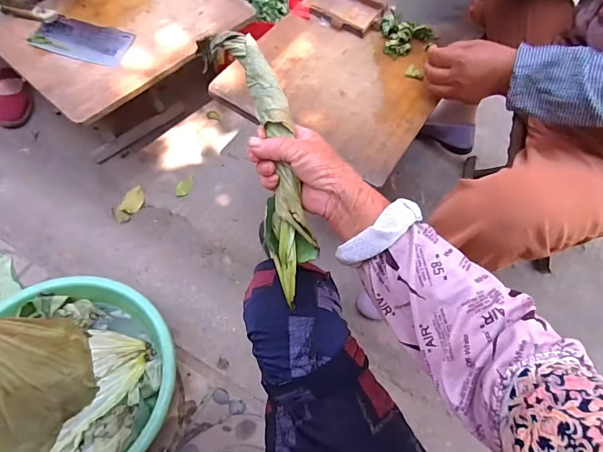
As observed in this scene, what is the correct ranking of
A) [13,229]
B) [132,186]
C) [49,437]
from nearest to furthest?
[49,437] → [13,229] → [132,186]

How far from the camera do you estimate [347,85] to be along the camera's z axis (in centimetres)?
68.6

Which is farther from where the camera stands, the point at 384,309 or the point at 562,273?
the point at 562,273

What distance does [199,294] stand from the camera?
2.703 ft

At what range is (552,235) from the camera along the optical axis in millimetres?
528

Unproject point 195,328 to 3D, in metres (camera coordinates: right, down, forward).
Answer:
(-0.211, 0.203, 0.777)

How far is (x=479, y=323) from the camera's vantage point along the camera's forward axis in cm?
33.3

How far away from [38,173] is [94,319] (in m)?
0.481

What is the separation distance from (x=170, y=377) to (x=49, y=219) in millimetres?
501

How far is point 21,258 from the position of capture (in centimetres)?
81.6

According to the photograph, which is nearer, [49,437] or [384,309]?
[384,309]

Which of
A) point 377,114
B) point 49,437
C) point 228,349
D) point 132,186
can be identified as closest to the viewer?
point 49,437

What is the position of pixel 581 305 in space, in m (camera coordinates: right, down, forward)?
(0.722, 0.206, 1.015)

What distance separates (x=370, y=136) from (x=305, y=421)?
1.422ft

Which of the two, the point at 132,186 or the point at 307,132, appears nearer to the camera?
the point at 307,132

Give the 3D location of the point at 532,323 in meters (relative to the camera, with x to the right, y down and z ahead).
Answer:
(0.184, 0.078, 0.313)

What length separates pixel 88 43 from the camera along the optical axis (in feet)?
2.783

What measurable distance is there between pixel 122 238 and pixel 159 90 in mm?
459

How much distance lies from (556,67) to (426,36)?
27.9 centimetres

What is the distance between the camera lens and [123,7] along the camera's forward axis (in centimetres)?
91.7

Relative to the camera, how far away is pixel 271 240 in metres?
0.432

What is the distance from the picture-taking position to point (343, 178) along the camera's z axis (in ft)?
1.262

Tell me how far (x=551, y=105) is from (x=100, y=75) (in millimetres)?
823
